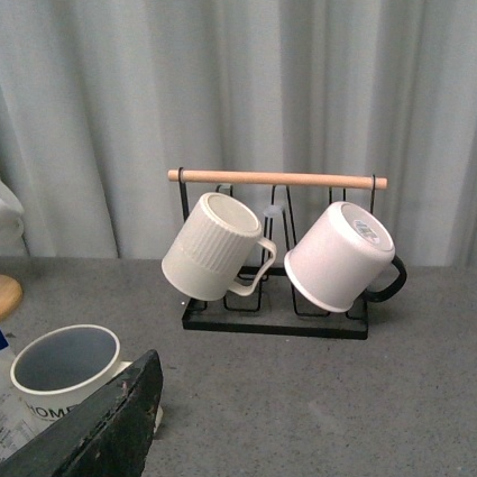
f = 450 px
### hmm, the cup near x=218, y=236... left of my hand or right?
left

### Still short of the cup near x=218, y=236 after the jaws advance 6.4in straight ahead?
yes

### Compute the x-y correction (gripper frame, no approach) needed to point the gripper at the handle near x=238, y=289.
left by 81mm; down by 219mm

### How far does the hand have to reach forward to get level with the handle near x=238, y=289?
359mm

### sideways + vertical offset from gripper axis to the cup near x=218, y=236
left by 93mm; down by 137mm

